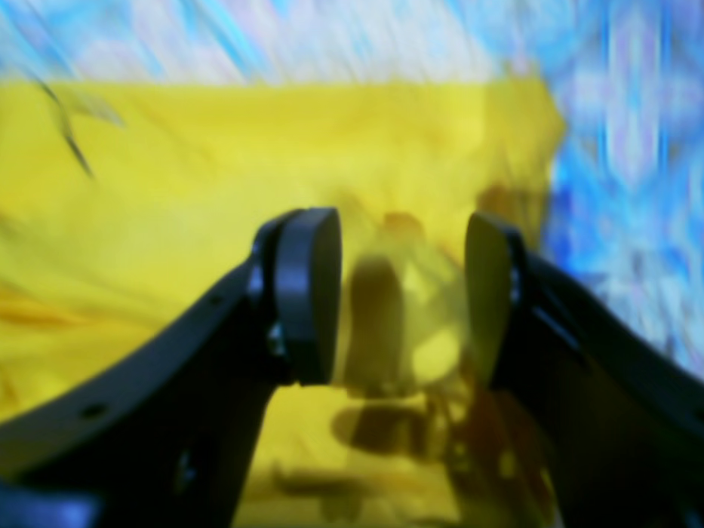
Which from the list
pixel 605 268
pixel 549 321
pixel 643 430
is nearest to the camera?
pixel 643 430

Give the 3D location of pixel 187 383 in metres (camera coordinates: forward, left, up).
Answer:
(0.067, 0.025, -0.019)

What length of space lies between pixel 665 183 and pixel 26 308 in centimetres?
32.4

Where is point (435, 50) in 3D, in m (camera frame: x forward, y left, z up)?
(0.209, -0.044, 0.110)

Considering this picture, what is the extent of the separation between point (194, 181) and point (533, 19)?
0.631 feet

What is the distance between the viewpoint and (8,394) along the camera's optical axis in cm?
21.3

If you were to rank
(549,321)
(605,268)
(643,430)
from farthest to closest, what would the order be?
1. (605,268)
2. (549,321)
3. (643,430)

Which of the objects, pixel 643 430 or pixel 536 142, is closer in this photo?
pixel 643 430

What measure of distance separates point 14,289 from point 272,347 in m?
0.190

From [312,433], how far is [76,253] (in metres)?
0.143

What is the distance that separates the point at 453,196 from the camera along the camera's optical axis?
204 millimetres

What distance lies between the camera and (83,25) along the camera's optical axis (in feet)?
0.730

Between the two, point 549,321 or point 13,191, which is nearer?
point 549,321

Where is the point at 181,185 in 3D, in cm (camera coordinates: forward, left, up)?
(21.4, 8.3, 3.9)

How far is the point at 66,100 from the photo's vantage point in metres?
0.221

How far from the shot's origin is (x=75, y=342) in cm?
21.4

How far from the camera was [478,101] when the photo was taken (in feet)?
0.675

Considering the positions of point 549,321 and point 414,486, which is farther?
point 414,486

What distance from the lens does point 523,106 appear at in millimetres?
204

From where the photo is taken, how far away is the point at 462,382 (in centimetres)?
19.9

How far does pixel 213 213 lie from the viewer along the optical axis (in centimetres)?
21.2

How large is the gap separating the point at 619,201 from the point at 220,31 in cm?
22.1

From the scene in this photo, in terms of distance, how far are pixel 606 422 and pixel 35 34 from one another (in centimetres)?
29.3
